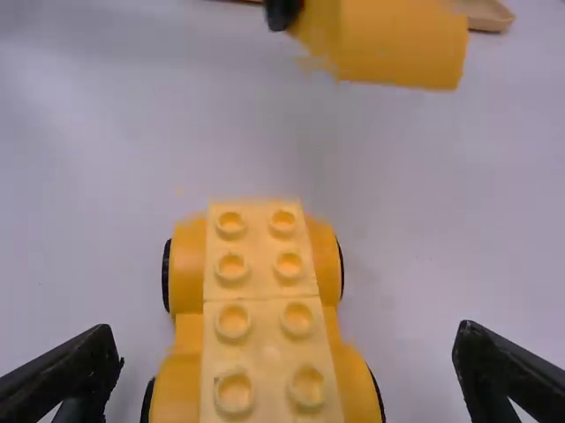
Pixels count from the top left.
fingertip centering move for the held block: 2.3 cm right and 7.3 cm up
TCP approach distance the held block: 1.1 cm
